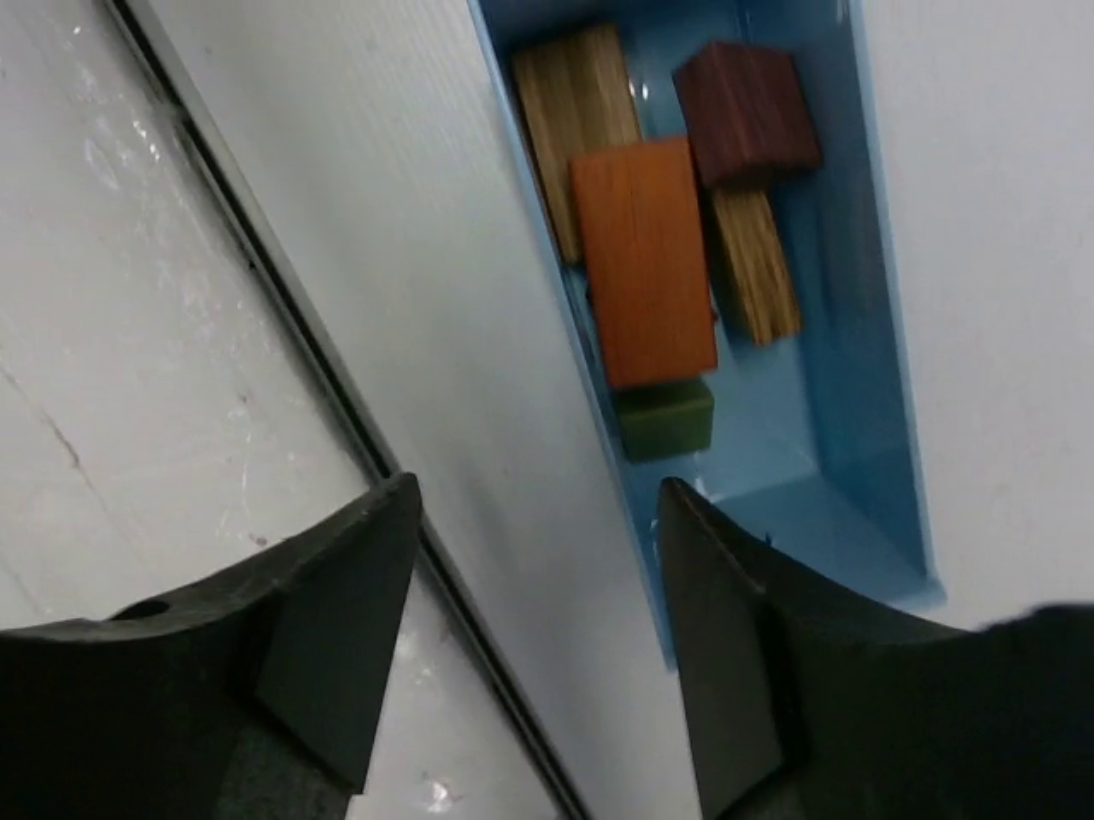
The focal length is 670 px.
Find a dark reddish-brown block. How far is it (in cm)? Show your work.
Position in the image: (742, 101)
Endpoints: (723, 42), (767, 184)
Size in pixels = √((767 - 723)² + (184 - 42)²) = 149 px
Physical size ≈ 3.5 cm
Depth = focal length · physical size / size in pixels = 670 · 3.5 / 149 = 15.7 cm
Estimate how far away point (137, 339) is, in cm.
21.8
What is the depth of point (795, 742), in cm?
6.0
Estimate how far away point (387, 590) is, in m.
0.120
